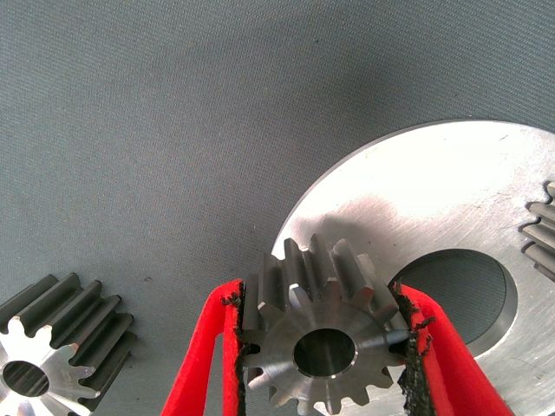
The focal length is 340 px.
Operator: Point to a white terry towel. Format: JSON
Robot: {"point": null}
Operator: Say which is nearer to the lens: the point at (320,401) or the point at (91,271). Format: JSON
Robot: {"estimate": "point at (320,401)"}
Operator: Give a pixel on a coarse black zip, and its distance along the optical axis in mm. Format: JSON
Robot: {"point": null, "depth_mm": null}
